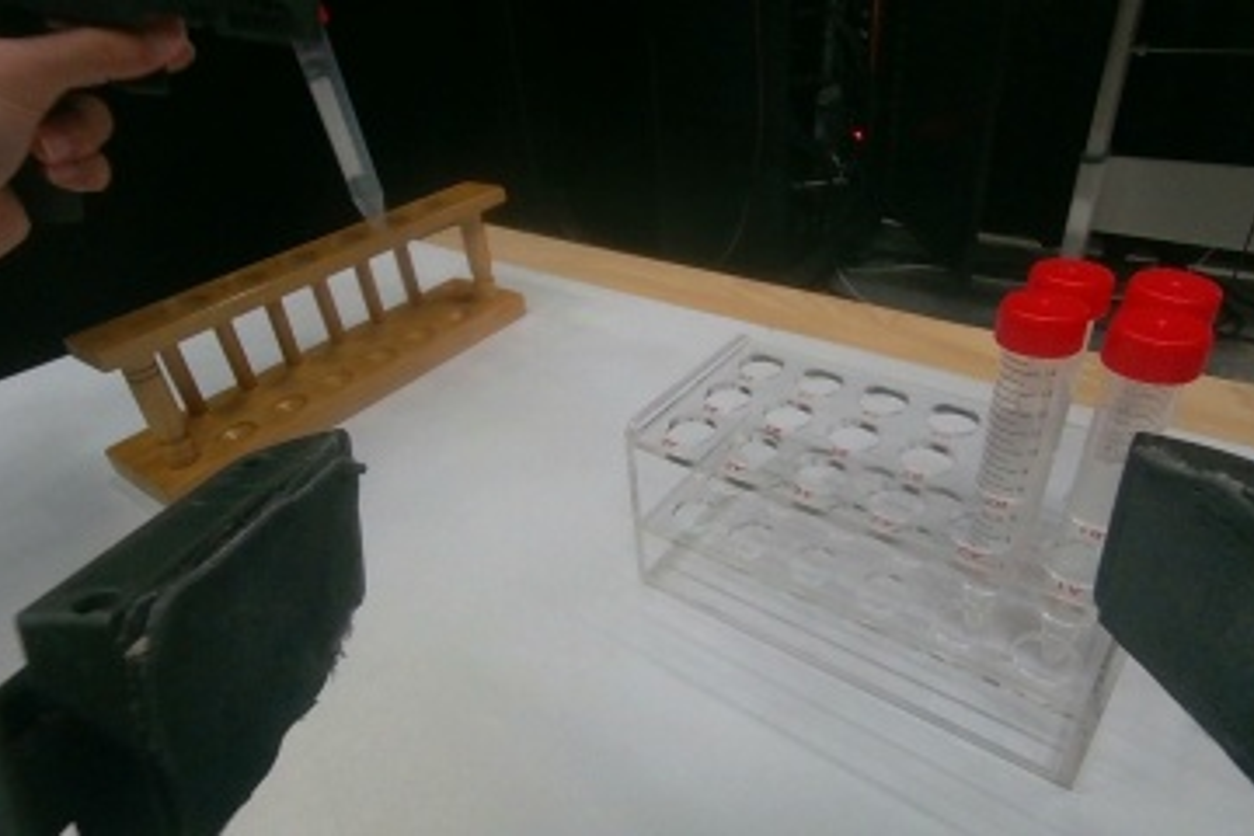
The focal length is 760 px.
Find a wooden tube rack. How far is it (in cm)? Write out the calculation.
Pixel: (290, 398)
Endpoints: (139, 411), (489, 271)
Apparent size = sqrt((489 - 139)^2 + (411 - 271)^2) = 377 px
Real size: about 21.6 cm
Depth = focal length * real size / apparent size = 760 * 21.6 / 377 = 43.5 cm
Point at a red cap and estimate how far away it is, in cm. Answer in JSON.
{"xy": [1043, 322], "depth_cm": 18.5}
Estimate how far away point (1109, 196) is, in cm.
148.0
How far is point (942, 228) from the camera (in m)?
1.737
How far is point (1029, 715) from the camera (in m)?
0.233
